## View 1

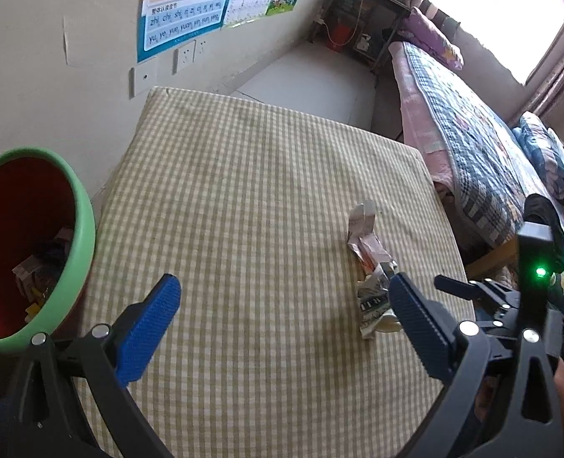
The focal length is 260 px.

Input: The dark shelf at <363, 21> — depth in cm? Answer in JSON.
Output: {"answer_cm": 165.3}
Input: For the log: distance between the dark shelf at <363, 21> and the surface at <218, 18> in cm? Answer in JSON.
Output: {"answer_cm": 182.5}
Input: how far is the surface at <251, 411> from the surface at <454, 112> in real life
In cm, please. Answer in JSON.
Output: {"answer_cm": 100.4}
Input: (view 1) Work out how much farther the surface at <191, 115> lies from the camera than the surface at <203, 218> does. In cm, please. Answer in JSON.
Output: {"answer_cm": 6.7}
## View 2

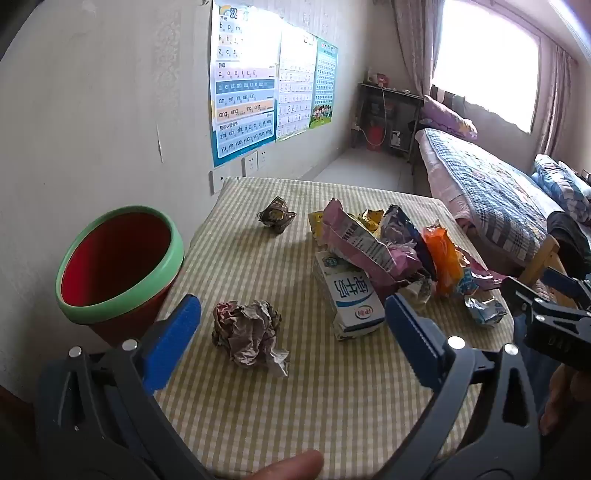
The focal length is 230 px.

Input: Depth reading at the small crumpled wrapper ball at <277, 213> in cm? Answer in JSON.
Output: {"answer_cm": 35.1}
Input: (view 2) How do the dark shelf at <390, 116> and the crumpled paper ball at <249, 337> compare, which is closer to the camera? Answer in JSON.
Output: {"answer": "crumpled paper ball"}
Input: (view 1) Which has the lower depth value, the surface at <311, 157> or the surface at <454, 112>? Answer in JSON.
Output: {"answer": "surface at <311, 157>"}
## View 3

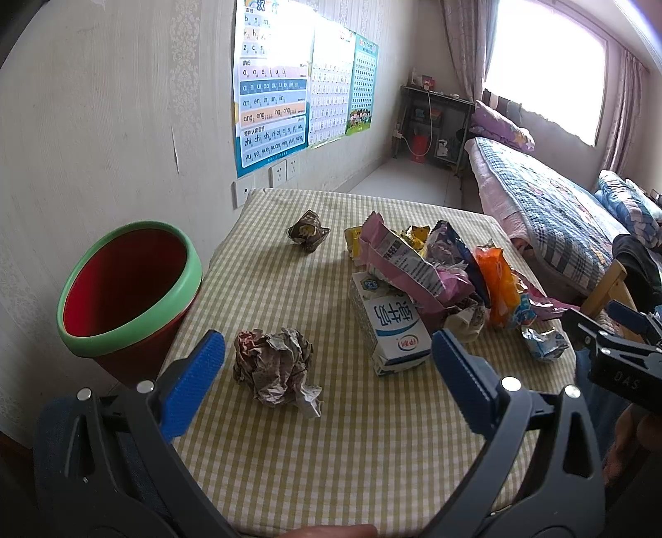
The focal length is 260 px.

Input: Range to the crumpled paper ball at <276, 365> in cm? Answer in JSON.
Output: {"answer_cm": 19.1}
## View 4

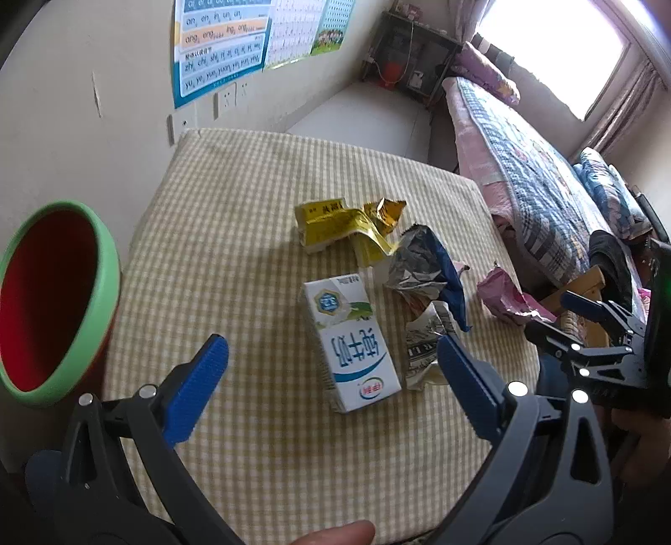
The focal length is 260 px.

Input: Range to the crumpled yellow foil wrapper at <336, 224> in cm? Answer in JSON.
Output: {"answer_cm": 25.4}
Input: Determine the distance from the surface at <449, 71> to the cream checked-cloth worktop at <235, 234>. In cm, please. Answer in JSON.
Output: {"answer_cm": 226.2}
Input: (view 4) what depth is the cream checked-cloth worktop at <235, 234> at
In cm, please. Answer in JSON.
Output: {"answer_cm": 25.8}
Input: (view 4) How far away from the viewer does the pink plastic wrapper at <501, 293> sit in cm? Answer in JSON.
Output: {"answer_cm": 27.6}
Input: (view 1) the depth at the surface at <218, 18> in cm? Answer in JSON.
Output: {"answer_cm": 60.8}
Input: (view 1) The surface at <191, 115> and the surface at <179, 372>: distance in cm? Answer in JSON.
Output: {"answer_cm": 33.2}
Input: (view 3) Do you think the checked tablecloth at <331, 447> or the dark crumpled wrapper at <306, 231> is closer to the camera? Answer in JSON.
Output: {"answer": "checked tablecloth"}
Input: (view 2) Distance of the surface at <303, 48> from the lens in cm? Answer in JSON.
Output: {"answer_cm": 85.7}
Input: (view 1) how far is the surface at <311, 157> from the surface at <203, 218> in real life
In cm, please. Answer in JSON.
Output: {"answer_cm": 19.1}
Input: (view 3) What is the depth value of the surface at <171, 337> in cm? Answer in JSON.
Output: {"answer_cm": 23.4}
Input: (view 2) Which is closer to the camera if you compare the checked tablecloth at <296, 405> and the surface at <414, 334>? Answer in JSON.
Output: {"answer": "surface at <414, 334>"}
